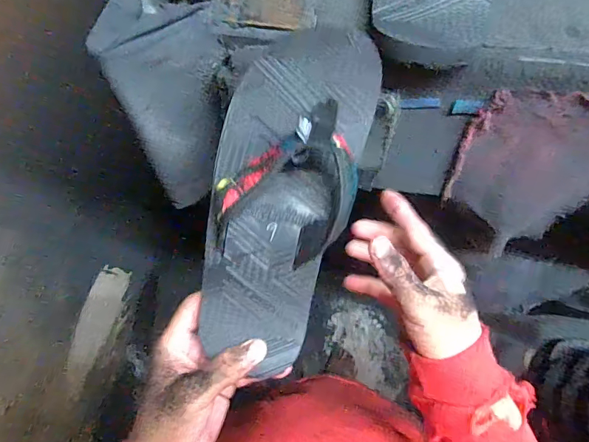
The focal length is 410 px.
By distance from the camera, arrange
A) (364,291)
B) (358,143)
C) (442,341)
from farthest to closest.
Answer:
(364,291), (358,143), (442,341)

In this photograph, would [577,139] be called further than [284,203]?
Yes

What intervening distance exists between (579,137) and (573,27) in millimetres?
89

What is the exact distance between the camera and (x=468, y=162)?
38.9cm

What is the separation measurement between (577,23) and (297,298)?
1.021 feet

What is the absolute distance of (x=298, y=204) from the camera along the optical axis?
30.8 cm

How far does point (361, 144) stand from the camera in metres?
0.327

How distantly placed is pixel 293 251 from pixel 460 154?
19.1cm

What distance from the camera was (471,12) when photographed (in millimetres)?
306

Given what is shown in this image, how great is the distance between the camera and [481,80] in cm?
32.4

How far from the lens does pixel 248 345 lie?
12.15 inches

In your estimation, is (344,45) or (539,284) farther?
(539,284)

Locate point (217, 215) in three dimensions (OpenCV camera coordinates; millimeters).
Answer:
(-58, -4, 310)

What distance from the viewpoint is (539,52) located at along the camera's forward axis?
316mm

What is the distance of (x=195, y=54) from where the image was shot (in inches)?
13.83

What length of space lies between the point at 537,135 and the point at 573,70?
0.062m

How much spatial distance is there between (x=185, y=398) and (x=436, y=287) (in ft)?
0.657

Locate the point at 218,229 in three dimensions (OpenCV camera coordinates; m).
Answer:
(-0.058, 0.006, 0.311)

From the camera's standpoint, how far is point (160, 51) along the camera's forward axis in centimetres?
34.3

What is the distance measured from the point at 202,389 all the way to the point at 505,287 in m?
0.823

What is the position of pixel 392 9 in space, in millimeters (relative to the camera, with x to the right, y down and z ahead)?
(74, -159, 309)

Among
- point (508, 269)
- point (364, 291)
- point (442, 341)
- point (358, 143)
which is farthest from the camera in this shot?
point (508, 269)
